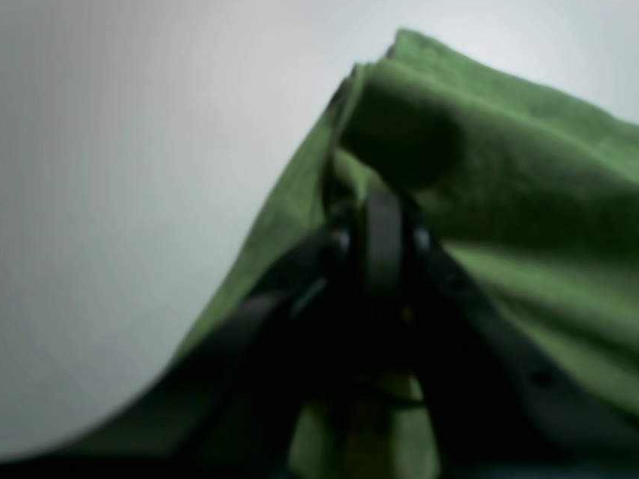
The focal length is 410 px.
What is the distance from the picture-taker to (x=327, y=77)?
0.466 ft

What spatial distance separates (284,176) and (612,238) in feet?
0.359

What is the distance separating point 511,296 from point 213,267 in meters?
0.092

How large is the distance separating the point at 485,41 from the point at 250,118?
0.293 feet

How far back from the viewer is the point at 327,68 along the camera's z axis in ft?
0.469

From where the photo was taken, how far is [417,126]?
12.9cm

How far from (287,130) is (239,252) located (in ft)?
0.140

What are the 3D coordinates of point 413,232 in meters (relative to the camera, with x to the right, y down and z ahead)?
(0.024, -0.002, 0.100)

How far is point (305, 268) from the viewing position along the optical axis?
9.2 cm

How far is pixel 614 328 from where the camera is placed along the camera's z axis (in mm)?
117

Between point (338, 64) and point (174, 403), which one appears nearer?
point (174, 403)

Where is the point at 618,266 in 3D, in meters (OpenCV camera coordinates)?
(0.099, 0.009, 0.125)

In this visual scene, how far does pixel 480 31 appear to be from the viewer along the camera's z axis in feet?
0.478

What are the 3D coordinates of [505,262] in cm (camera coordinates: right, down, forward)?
(6.0, 0.8, 12.7)

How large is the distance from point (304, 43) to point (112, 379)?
0.399 ft

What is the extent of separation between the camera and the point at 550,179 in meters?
0.122

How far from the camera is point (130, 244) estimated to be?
0.130 meters

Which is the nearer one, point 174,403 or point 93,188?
point 174,403

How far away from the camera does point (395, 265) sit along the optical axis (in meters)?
0.100

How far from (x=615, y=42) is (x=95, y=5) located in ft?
0.615
